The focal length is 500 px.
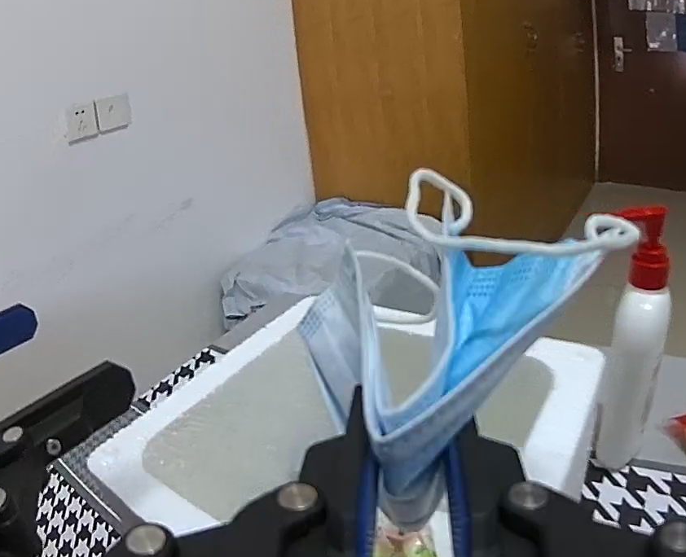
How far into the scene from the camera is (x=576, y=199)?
111.30 inches

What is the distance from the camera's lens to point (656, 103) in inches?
114.89

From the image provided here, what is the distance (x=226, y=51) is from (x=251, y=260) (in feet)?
2.045

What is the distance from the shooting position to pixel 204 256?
1.408 metres

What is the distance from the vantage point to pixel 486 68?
54.85 inches

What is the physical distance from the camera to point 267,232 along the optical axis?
160.5cm

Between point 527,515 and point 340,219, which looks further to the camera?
point 340,219

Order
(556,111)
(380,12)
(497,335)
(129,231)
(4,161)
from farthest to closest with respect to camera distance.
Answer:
(556,111) > (380,12) > (129,231) > (4,161) > (497,335)

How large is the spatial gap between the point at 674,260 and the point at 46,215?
2610 mm

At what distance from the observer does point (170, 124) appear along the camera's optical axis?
1235 mm

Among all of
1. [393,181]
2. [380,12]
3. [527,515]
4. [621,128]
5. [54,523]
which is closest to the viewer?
[527,515]

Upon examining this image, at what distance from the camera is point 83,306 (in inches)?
43.90

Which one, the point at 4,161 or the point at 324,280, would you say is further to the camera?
the point at 324,280

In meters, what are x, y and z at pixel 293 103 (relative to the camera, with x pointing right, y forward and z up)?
(-0.174, 1.588, 0.580)

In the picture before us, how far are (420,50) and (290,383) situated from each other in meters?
1.279

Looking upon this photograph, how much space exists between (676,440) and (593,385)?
0.232 m

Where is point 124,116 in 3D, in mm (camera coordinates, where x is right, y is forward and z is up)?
(-556, 1117, 394)

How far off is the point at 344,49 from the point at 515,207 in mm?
868

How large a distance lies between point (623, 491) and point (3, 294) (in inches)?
45.92

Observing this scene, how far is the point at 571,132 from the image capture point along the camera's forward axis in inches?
99.44

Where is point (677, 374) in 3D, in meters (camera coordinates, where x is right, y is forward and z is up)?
(0.319, 0.398, -0.095)

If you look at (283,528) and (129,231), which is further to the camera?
(129,231)

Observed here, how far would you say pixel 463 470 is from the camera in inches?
3.35
